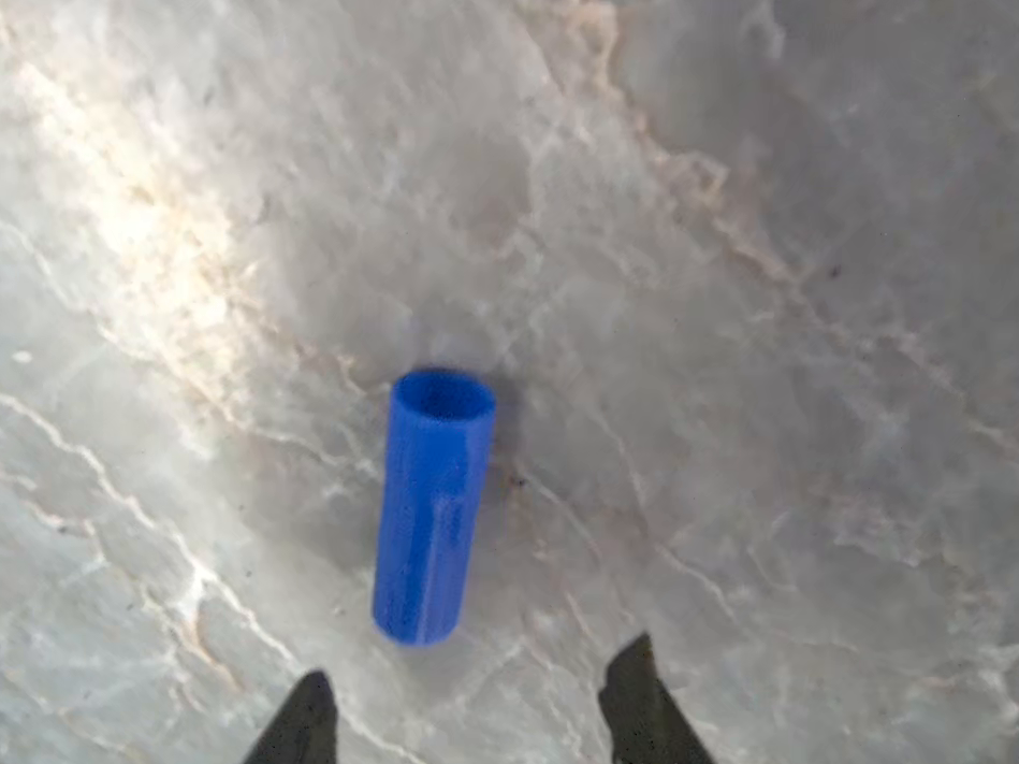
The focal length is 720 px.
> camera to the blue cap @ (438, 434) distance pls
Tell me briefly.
The depth is 3.6 inches.
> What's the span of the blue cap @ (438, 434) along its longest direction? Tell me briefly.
It's 1.5 inches long.
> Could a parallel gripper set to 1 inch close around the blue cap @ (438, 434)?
yep
